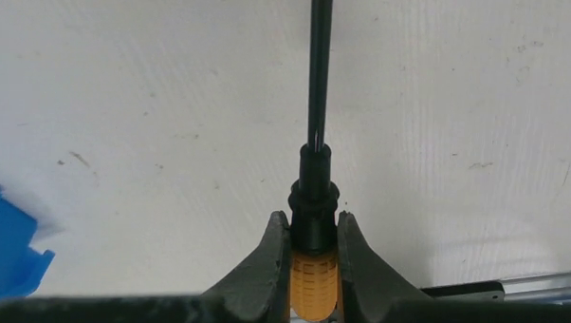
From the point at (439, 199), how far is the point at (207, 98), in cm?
19.4cm
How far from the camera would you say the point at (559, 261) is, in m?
0.376m
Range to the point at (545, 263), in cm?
37.8cm
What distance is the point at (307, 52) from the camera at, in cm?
23.7cm
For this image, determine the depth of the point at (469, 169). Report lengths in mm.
295mm
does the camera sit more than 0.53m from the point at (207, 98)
no
